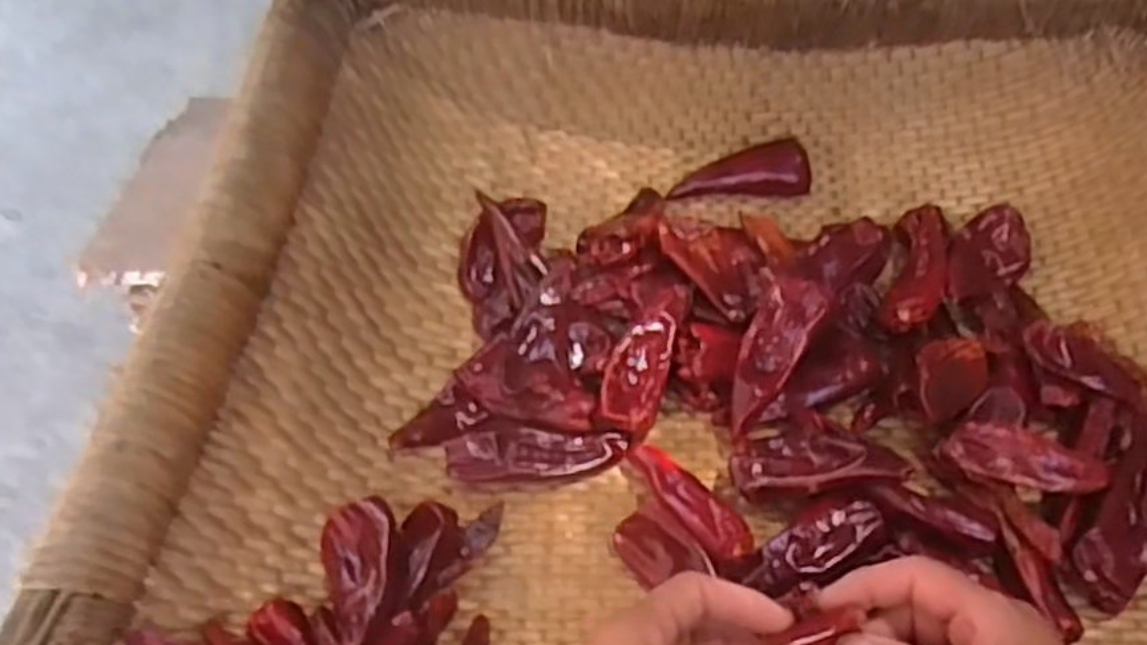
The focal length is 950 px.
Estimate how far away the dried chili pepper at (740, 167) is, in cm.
60.6
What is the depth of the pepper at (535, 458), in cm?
50.2
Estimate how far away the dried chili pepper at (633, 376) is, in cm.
51.9
